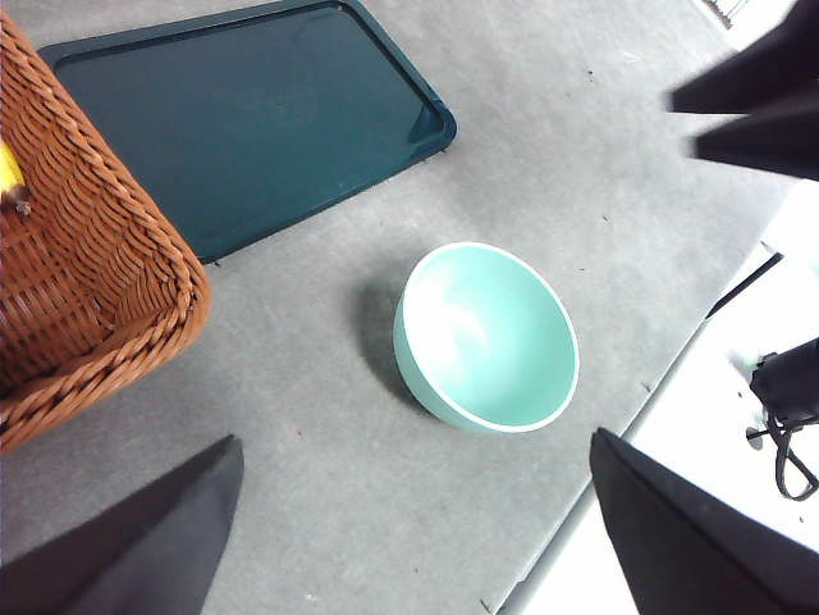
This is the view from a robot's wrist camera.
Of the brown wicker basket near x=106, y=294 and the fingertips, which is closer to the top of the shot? The brown wicker basket near x=106, y=294 is closer to the top edge than the fingertips.
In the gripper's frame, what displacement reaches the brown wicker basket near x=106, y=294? You'd move 156mm left, 24mm down and 169mm forward.
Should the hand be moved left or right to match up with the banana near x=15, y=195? It's left for the banana near x=15, y=195.
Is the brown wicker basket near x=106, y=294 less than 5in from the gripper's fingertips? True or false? False.
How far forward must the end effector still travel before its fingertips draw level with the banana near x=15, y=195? Roughly 164mm.
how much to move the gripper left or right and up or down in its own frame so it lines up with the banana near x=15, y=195 Move 186mm left and 26mm up.
